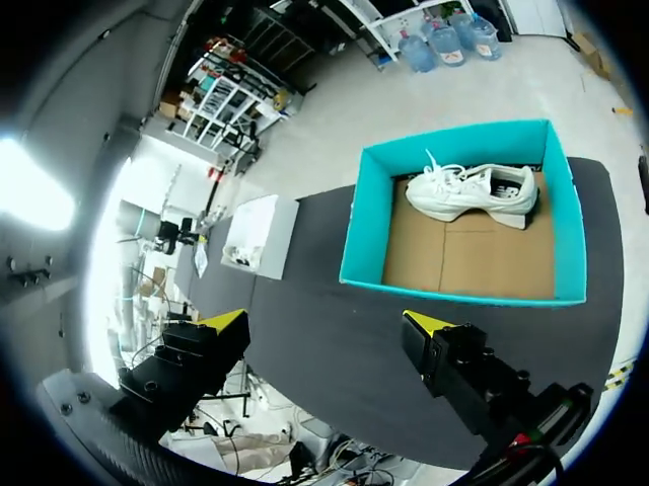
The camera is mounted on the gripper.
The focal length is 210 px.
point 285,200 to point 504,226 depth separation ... 43.5 cm
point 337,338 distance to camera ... 51.5 cm
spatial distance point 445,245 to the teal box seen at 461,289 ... 9.9 cm
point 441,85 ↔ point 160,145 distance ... 524.3 cm
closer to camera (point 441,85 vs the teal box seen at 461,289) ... the teal box seen at 461,289
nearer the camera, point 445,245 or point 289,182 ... point 445,245
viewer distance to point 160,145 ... 341.7 cm
